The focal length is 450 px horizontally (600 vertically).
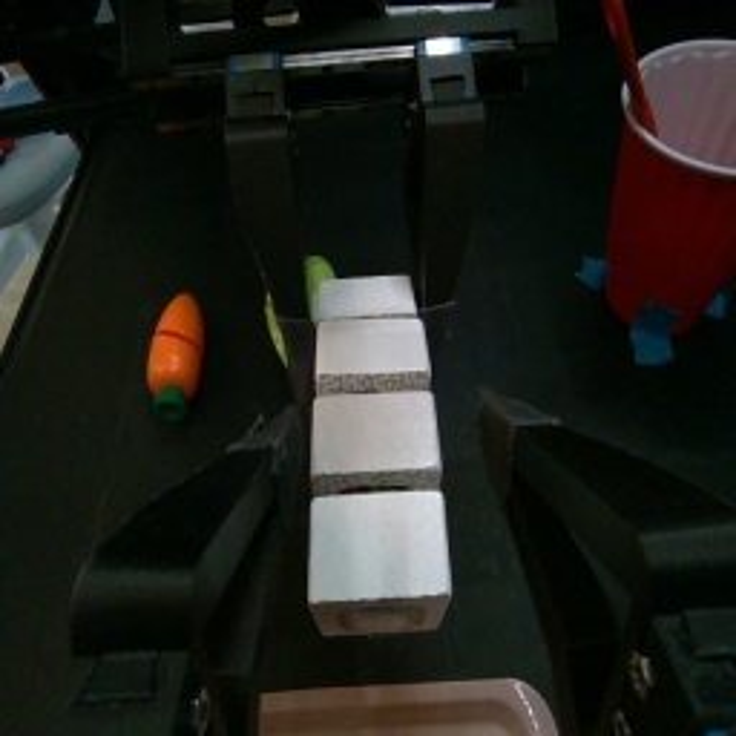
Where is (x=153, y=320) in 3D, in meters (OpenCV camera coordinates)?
(-0.174, -0.027, 0.360)

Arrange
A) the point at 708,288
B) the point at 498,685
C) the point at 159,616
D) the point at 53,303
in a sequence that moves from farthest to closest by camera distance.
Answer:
the point at 53,303
the point at 708,288
the point at 498,685
the point at 159,616

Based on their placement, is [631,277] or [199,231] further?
[199,231]

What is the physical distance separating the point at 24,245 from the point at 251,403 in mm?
1484

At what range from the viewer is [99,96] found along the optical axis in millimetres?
526

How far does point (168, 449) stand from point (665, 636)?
29.1 cm

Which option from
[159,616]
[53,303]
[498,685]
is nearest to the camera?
[159,616]

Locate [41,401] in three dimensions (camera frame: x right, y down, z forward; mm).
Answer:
(-242, 19, 329)

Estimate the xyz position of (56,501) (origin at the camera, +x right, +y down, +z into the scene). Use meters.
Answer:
(-0.202, 0.065, 0.287)

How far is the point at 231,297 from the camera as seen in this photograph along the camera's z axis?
1.198ft

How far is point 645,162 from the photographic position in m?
0.239

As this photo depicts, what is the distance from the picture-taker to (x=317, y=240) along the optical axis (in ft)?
1.280

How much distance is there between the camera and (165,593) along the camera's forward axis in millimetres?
71

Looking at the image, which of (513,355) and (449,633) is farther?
(513,355)

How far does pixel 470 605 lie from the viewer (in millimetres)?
233

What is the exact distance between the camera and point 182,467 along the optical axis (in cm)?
29.1

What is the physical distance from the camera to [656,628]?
0.232 ft

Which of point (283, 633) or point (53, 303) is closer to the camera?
point (283, 633)

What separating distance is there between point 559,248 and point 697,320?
0.102 meters

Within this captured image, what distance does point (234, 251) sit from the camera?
1.293 ft

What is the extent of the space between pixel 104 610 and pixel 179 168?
1.541ft

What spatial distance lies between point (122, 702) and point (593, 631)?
9.6 centimetres

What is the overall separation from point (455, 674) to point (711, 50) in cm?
30.1
